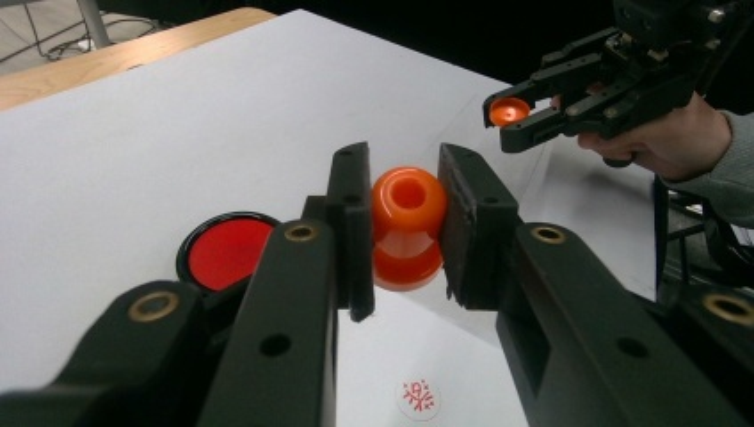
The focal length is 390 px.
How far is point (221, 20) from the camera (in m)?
0.551
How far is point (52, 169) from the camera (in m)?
0.270
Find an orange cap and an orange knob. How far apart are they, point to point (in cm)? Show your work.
Orange cap: pixel (509, 109), depth ≈ 26.9 cm
Orange knob: pixel (409, 200), depth ≈ 9.9 cm
Gap across the image ≈ 10.9 cm
Depth gap = 26.9 − 9.9 = 17.0 cm
Total distance = √(gap across the image² + depth gap²) = √(10.9² + 17.0²) = 20.2 cm
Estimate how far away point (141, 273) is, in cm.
22.3
